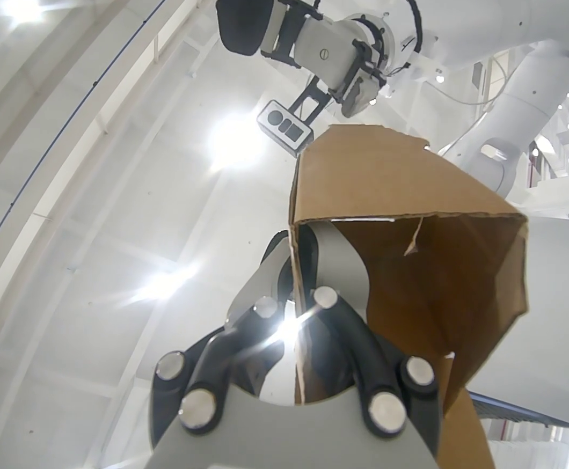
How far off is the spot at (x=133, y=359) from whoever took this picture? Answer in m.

Estimated at 3.89m.

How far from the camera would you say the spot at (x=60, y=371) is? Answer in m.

About 3.70m from the camera.

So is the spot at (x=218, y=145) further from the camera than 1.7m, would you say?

yes

